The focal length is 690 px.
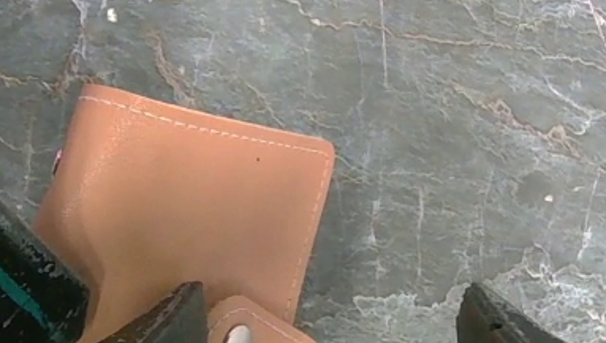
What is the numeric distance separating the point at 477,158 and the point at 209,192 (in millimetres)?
106

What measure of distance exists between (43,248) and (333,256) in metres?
0.100

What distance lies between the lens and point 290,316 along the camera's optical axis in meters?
0.170

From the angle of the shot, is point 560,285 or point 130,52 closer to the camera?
point 130,52

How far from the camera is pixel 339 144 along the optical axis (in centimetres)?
20.5

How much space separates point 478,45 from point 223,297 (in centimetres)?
12.5

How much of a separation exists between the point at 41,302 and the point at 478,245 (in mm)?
139

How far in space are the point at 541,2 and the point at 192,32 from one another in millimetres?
120

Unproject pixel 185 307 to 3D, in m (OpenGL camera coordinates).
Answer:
(-0.021, -0.025, -0.127)

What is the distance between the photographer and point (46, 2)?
0.188 metres

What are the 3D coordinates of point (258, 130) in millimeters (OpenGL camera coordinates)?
(-9, 9, -149)

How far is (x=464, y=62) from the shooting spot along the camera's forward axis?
222 mm

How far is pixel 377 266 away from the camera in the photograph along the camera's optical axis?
20.3 centimetres

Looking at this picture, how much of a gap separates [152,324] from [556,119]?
0.543 ft

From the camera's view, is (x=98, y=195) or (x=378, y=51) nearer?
(x=98, y=195)

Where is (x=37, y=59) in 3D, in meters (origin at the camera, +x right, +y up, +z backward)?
(-0.069, 0.029, -0.185)

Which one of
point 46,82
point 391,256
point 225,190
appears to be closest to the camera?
point 225,190

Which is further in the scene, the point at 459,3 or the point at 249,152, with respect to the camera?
the point at 459,3

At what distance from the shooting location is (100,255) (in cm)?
13.0

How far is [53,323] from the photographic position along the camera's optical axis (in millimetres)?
122

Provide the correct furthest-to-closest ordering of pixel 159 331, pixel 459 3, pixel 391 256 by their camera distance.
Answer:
pixel 459 3 > pixel 391 256 > pixel 159 331

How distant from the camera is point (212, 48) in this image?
199 millimetres

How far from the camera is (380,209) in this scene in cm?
20.6
